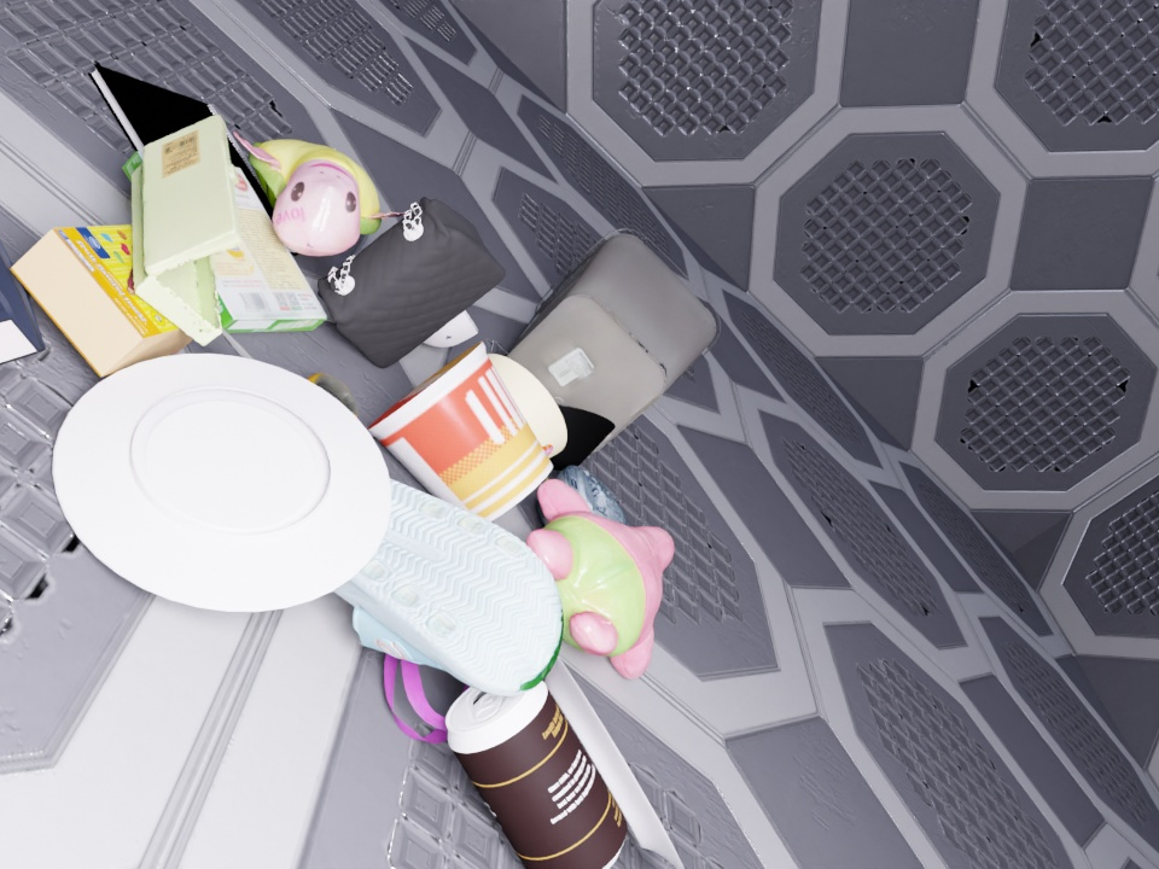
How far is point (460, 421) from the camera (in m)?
0.888
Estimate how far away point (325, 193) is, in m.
1.004
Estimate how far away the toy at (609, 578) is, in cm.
98.3
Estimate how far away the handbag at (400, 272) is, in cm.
101.7
